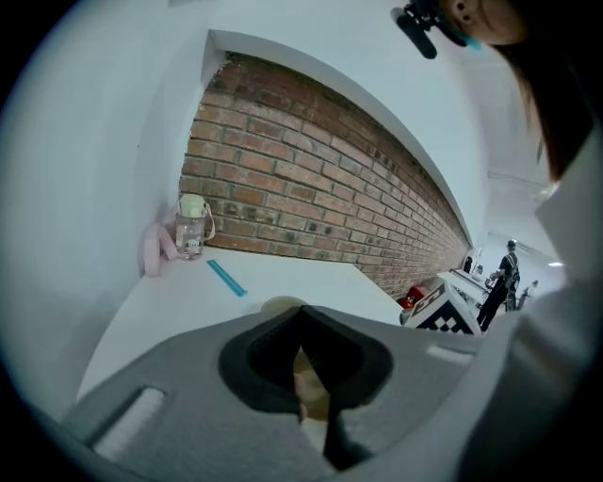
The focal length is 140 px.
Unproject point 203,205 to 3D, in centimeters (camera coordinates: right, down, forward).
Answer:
(-27.5, -9.7, 35.2)

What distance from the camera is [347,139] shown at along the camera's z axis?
0.50 meters

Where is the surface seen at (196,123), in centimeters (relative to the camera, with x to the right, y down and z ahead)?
(-33.1, -36.8, 31.3)

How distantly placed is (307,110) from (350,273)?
69.6 cm

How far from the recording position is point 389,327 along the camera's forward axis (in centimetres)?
6.6

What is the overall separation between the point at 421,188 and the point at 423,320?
1.06 meters

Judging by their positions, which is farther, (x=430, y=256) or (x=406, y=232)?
(x=430, y=256)

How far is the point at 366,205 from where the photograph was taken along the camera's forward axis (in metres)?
0.65

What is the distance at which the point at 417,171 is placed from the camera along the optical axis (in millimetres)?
706

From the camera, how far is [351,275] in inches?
24.40

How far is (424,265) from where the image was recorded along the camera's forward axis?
1224 mm

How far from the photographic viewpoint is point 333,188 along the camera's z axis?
1.834 feet

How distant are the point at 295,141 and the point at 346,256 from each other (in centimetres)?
57.6

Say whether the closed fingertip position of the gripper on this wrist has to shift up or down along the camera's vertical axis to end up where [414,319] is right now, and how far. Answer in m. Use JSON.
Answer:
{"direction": "down", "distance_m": 0.031}

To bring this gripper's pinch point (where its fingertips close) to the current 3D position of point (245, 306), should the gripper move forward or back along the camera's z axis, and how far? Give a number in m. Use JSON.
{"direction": "forward", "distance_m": 0.183}

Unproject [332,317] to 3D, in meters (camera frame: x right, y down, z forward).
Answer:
(0.020, 0.050, 0.083)

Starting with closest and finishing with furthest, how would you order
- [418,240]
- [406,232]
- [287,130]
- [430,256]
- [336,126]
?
[287,130], [336,126], [406,232], [418,240], [430,256]

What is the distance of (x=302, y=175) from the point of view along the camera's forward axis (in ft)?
1.64

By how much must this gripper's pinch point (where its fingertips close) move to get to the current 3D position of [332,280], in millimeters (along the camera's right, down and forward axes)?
(110, 101, 417)

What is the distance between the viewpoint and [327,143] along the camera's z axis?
48.1 centimetres

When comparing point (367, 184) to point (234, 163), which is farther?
point (367, 184)

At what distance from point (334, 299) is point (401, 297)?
1357mm

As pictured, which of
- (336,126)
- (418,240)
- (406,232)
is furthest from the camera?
(418,240)

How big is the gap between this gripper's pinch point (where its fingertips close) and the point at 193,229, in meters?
0.39

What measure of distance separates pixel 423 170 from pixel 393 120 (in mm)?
562

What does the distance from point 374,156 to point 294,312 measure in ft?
2.40

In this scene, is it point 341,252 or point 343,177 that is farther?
point 341,252
